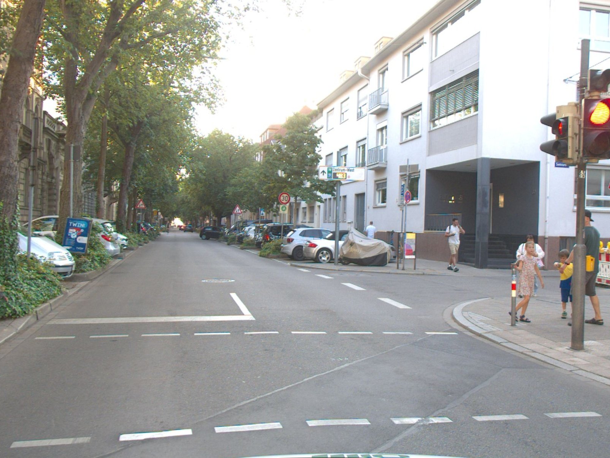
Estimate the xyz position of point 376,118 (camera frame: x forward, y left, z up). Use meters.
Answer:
(35.87, -4.19, 6.14)

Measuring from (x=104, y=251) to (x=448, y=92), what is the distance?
53.1 ft

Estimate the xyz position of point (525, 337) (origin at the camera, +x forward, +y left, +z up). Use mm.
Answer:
(8807, -3188, -1490)

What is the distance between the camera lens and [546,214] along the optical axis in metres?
23.7

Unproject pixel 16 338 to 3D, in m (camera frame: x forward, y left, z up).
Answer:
(8.43, 3.87, -1.40)

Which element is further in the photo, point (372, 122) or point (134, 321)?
point (372, 122)

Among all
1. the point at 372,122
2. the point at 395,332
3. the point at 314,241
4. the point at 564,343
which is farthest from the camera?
the point at 372,122

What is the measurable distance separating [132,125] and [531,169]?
21988mm

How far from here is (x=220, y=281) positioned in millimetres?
15885

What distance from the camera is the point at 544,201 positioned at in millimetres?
23656

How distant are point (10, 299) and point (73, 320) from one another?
95 cm

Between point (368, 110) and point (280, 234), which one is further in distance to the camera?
point (368, 110)

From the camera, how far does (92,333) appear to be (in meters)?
8.63

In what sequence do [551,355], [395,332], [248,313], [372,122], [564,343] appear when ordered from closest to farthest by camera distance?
[551,355] → [564,343] → [395,332] → [248,313] → [372,122]

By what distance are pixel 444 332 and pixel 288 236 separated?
19.4 m

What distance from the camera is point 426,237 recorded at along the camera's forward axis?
1108 inches

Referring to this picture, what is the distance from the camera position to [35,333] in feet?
28.7

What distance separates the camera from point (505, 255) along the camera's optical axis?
83.1 ft

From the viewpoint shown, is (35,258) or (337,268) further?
(337,268)

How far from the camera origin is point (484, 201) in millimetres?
23235

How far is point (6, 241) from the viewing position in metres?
10.1

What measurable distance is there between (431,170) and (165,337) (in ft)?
72.5

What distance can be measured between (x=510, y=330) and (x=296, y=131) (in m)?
22.7
